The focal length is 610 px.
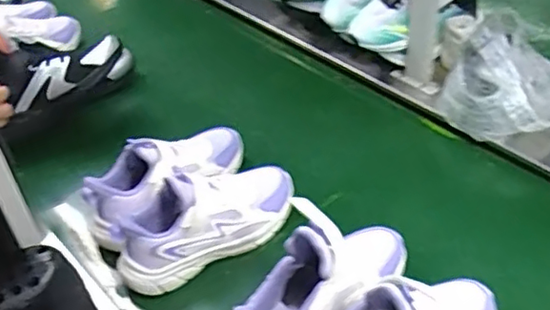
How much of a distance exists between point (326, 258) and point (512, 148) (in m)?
0.431

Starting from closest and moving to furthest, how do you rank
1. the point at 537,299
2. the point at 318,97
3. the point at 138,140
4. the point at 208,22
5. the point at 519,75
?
the point at 537,299, the point at 138,140, the point at 519,75, the point at 318,97, the point at 208,22

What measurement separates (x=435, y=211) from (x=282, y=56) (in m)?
0.480

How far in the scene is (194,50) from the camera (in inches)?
46.08

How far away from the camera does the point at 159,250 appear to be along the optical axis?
2.412ft

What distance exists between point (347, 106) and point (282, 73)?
0.154 metres

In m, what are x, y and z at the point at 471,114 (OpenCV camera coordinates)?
(0.286, -0.058, 0.892)

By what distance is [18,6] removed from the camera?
1.296 metres

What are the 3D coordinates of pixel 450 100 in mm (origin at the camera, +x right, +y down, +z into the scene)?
(263, -82, 920)

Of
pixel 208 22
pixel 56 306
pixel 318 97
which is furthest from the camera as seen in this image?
pixel 208 22

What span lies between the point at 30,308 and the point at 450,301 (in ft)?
1.373

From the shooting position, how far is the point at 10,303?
0.554m

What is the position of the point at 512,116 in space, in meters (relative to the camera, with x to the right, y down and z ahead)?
(0.339, -0.054, 0.871)

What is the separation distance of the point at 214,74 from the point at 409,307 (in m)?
0.679

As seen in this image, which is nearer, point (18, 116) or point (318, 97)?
point (18, 116)

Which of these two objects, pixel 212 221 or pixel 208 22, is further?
pixel 208 22

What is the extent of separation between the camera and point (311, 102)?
3.604ft

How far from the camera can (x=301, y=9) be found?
1099 mm

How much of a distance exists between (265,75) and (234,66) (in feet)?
0.205

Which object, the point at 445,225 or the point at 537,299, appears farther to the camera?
the point at 445,225

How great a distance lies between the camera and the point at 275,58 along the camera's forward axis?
3.892 feet

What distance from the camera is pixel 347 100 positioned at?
1081 millimetres

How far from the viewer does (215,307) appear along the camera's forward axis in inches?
31.15
